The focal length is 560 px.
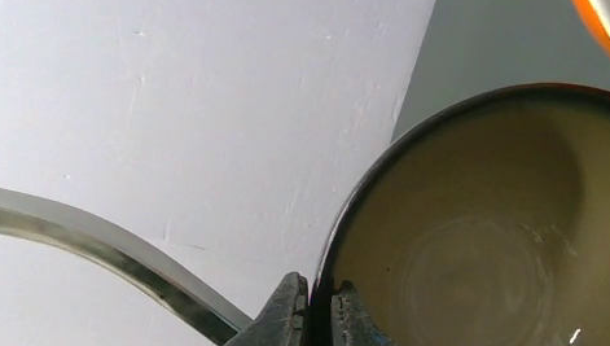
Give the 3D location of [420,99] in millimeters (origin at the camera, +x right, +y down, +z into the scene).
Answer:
(99, -62, 481)

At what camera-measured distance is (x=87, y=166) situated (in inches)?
22.17

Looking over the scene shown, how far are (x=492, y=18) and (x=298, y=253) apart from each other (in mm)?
329

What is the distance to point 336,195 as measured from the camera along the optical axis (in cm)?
58.4

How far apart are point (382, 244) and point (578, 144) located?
0.062 meters

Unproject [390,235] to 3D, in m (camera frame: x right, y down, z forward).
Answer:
(0.023, 0.017, 0.151)

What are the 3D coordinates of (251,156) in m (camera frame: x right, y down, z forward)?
(-0.052, -0.016, 0.565)

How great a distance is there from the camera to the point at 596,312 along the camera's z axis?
16.7 cm

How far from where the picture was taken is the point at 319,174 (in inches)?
22.63

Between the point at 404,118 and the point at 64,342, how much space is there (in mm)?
466

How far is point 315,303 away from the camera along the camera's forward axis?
0.422 ft

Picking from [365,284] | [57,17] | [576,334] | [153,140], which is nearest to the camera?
[365,284]

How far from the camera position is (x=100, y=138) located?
1.810 ft

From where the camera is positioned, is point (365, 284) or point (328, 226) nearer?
point (365, 284)

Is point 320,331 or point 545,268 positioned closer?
point 320,331

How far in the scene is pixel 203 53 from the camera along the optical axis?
0.523 m

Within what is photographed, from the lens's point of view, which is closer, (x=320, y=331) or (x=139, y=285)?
(x=320, y=331)

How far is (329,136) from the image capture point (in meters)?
0.558

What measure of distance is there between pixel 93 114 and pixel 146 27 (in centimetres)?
9.9

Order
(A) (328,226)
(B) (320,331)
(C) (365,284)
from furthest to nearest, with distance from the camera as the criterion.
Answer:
(A) (328,226), (C) (365,284), (B) (320,331)

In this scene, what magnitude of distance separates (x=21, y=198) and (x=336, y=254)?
4.21 inches

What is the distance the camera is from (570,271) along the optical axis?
0.552 feet

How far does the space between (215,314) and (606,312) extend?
124 millimetres
